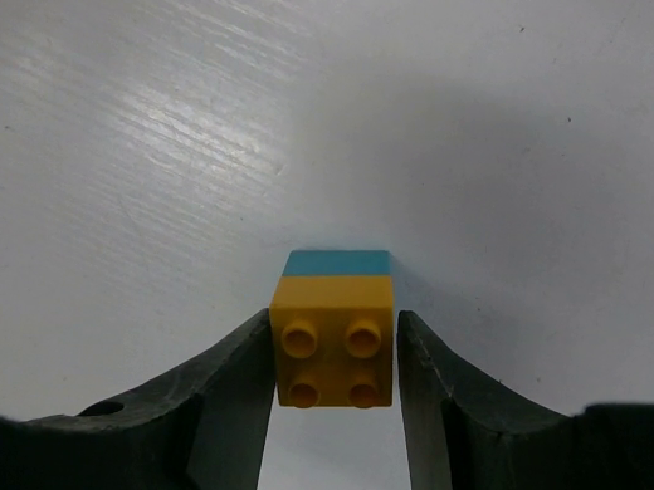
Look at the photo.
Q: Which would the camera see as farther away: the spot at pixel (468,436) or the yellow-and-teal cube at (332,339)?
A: the yellow-and-teal cube at (332,339)
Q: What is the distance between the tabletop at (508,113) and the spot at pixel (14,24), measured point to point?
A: 140mm
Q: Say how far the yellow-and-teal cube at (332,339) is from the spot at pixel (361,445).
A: 78mm
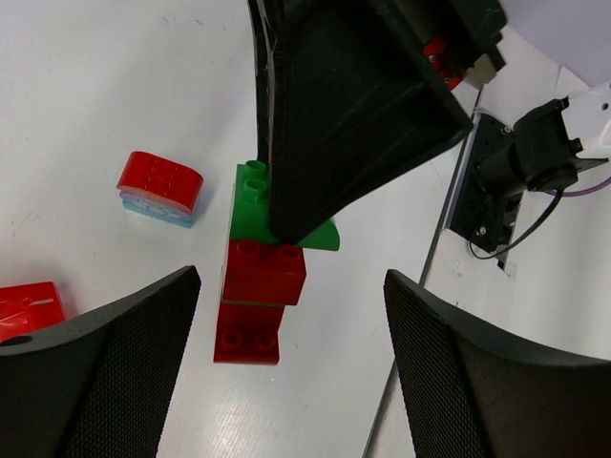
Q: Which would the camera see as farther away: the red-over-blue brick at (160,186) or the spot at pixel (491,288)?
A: the spot at pixel (491,288)
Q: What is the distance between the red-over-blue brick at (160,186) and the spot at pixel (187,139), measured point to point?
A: 112mm
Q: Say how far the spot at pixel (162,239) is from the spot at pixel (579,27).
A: 675mm
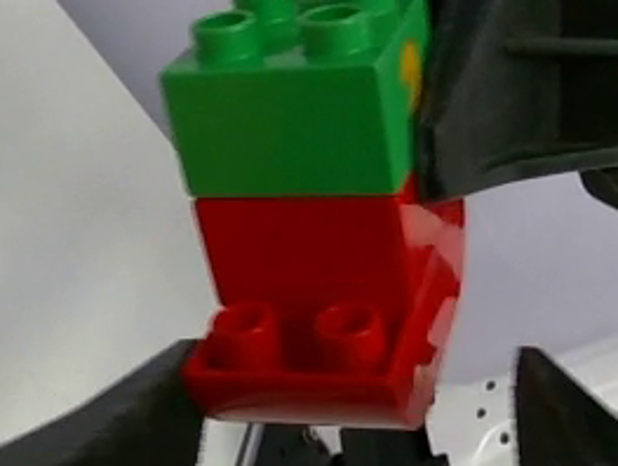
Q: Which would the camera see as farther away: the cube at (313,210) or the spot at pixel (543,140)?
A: the spot at pixel (543,140)
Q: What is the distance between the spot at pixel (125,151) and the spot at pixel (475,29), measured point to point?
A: 596mm
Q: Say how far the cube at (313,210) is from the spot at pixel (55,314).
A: 469mm
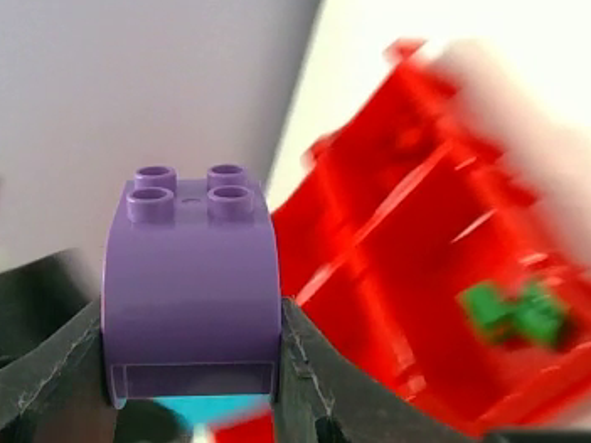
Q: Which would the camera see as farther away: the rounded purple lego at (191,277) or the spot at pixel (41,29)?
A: the spot at pixel (41,29)
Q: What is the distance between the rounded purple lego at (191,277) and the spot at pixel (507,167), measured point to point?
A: 454mm
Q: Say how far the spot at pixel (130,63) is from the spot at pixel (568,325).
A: 561mm
